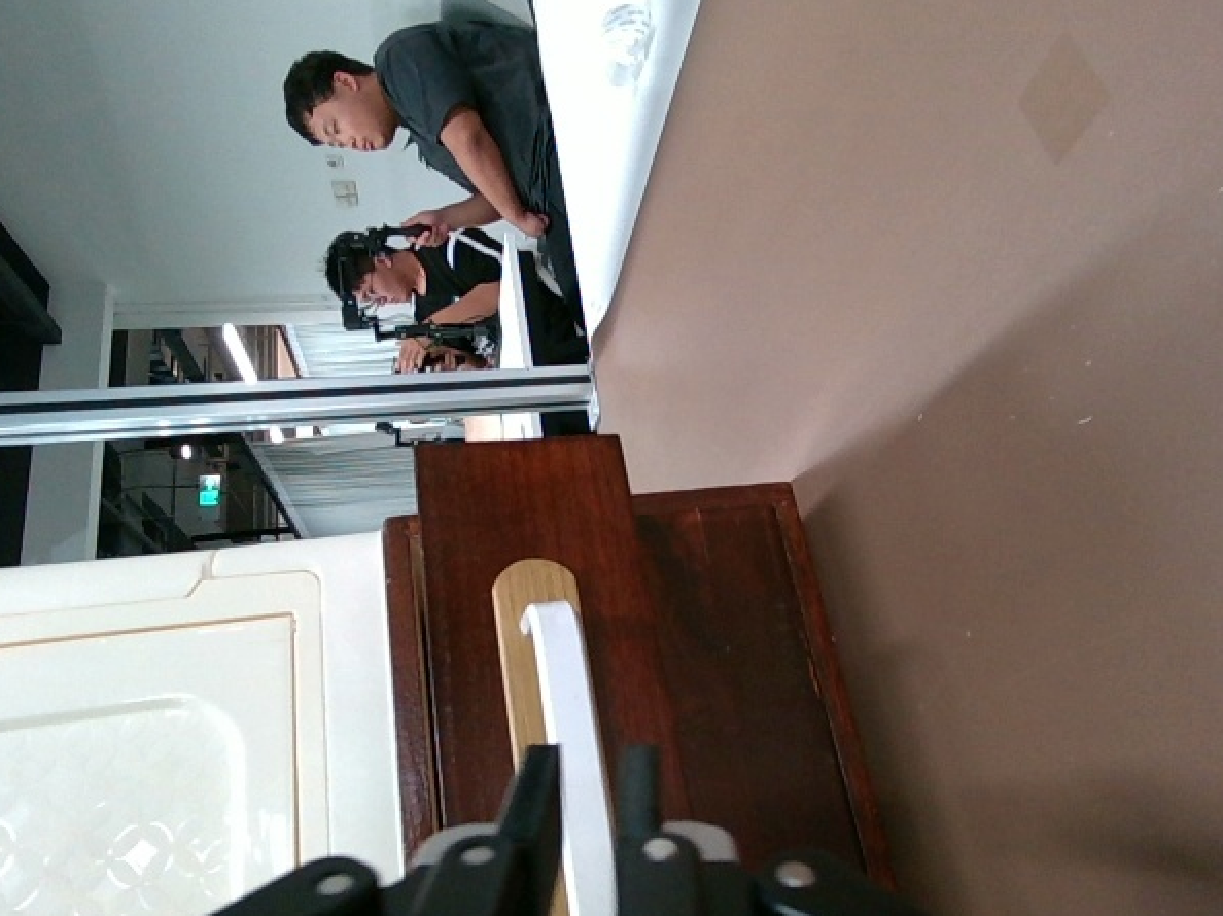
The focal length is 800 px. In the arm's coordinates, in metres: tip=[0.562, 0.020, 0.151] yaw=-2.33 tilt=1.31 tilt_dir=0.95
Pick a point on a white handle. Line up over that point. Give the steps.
White handle: pixel (558, 680)
Going straight down, the gripper lands at: (1162, 647)
Gap right in the image ≈ -0.072 m
Gap up in the image ≈ -0.026 m
Image right, in the arm's axes = (cos(yaw), sin(yaw)) = (cos(-2.33), sin(-2.33)) = (-0.688, -0.725)
Image up, in the arm's axes = (-sin(yaw), cos(yaw)) = (0.725, -0.688)
Move = gap right * image right + gap up * image up = -0.072 * (-0.688, -0.725) + (-0.026) * (0.725, -0.688) = (0.031, 0.070) m
Target = tip + move = (0.562, 0.020) + (0.031, 0.070) = (0.593, 0.090) m
Distance to move = sqrt(0.031^2 + 0.070^2) = 0.077 m
Lined up before moving (within 0.02 m)? 0.077 >= 0.02, so no
